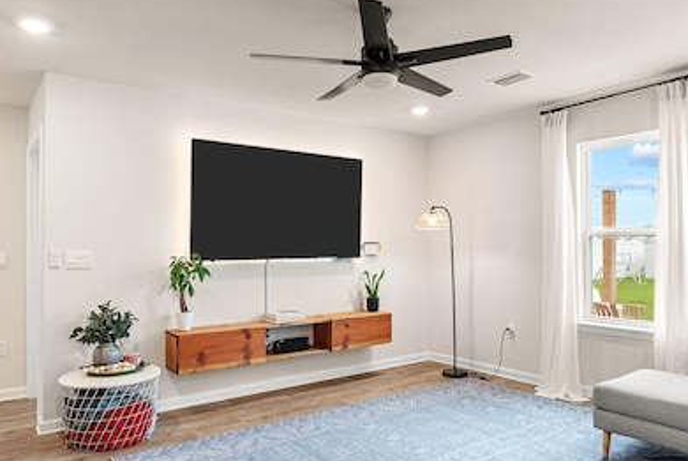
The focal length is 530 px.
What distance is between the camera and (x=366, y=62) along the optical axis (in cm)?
269

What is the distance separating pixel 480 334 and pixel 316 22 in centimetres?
355

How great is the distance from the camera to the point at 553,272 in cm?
444

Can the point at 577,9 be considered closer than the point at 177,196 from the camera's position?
Yes

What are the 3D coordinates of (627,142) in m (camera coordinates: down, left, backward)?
(-0.70, -2.27, -4.28)

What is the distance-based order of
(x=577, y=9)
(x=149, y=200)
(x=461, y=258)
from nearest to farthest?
(x=577, y=9) < (x=149, y=200) < (x=461, y=258)

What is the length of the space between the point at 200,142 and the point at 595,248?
11.2 feet

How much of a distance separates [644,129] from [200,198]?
347 centimetres

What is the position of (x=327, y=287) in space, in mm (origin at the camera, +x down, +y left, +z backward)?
(552, 158, -5078)

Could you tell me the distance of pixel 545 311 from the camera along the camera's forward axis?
4.49 m

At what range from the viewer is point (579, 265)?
14.6ft

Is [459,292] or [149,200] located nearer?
[149,200]

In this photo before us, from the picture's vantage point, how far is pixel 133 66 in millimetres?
3662

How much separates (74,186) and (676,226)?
424cm

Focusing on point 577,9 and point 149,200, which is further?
point 149,200

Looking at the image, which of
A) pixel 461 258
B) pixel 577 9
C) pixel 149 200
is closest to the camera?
pixel 577 9

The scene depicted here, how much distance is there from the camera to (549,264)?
4498mm

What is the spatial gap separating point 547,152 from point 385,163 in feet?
5.39

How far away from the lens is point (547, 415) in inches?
150

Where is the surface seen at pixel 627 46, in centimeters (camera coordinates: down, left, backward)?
(-113, -175, -335)

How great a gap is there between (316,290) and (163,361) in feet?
5.04

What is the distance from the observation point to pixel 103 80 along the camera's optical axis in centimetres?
394

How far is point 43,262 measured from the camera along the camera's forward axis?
3669 mm
